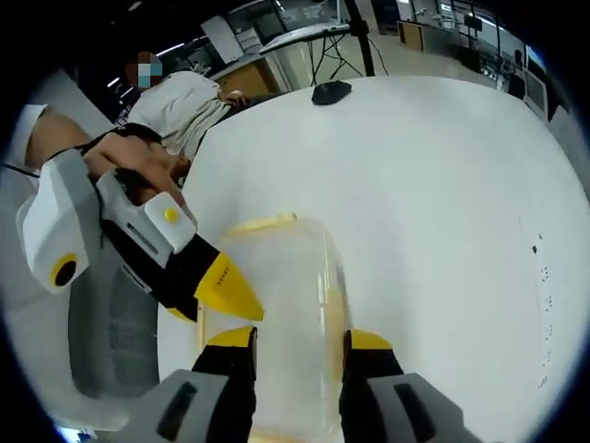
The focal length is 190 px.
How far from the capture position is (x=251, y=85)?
4.620 feet

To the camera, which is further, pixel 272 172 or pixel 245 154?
pixel 245 154

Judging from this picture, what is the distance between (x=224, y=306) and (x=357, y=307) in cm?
12.5

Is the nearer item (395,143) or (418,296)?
(418,296)

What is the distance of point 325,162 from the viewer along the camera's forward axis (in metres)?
0.259

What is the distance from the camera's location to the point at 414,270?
166 millimetres

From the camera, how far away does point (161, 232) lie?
3.06 inches

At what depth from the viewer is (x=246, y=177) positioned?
0.992 ft

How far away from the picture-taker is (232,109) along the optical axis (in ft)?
2.353

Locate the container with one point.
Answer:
(277,295)

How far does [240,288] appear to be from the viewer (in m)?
0.107

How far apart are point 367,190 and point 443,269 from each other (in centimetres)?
12.8

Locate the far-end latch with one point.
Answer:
(262,221)

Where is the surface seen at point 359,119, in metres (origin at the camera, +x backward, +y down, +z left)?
(-0.280, -0.199, -0.108)

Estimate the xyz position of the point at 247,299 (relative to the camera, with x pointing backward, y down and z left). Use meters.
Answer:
(-0.111, 0.039, 0.030)

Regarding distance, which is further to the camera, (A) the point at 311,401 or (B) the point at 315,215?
(B) the point at 315,215

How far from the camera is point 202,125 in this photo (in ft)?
2.197

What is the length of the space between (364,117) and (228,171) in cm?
26.4

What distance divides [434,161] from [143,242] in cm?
31.5
